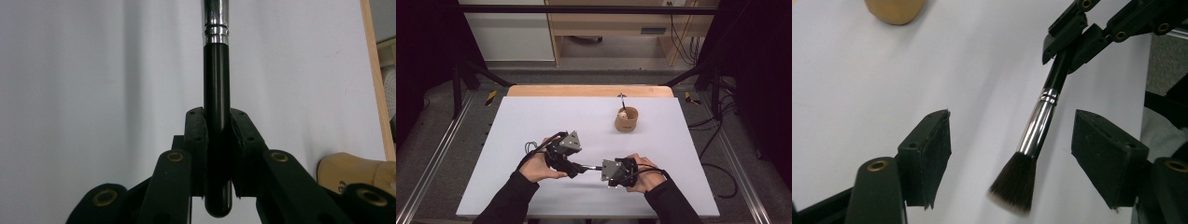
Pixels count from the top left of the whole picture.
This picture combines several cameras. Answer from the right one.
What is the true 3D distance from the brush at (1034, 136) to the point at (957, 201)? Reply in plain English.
Close to 122 mm.
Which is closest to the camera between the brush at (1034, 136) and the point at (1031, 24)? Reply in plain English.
The nearer one is the brush at (1034, 136).
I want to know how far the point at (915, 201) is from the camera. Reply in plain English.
About 71 mm.
